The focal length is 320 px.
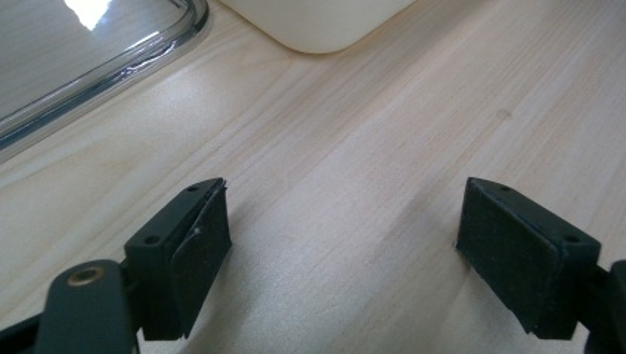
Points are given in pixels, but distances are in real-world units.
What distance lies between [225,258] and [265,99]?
0.07m

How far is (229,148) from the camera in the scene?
122mm

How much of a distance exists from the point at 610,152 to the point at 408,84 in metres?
0.08

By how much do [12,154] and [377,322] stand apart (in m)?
0.14

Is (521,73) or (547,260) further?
(521,73)

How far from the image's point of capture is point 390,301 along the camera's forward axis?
3.78 inches

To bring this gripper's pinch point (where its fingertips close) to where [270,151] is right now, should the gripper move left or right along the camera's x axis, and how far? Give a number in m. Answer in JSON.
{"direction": "left", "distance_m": 0.026}

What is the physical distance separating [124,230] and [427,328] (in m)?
0.10

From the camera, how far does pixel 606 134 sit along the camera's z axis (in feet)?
0.41

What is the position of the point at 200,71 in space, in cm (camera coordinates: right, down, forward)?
(-5.0, -4.7, 14.2)

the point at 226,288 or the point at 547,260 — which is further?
the point at 226,288

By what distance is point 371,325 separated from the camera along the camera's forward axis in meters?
0.09

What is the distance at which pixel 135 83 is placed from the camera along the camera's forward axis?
138mm

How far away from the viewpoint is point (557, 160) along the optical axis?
12.0cm

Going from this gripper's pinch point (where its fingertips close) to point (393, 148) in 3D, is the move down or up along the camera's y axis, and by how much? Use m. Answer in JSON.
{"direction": "up", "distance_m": 0.019}

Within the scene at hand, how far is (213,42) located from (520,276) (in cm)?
15.0

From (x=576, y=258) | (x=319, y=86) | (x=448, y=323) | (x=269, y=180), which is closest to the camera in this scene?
(x=576, y=258)

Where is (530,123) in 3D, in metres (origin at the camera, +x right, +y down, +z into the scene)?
(0.088, -0.022, 0.129)

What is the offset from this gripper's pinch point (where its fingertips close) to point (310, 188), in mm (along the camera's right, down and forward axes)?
(-10, -4, 1)

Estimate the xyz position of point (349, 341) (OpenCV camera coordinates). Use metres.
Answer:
(0.010, 0.047, 0.091)

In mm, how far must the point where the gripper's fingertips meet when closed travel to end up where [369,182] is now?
12

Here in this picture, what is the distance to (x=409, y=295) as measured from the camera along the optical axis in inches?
3.81

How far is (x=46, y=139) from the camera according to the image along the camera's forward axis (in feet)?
0.41

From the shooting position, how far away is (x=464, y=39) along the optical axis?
0.15m

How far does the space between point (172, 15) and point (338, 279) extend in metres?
0.15

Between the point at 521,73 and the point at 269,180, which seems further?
the point at 521,73

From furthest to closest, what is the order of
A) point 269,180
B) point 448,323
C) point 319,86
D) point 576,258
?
point 319,86 → point 269,180 → point 448,323 → point 576,258
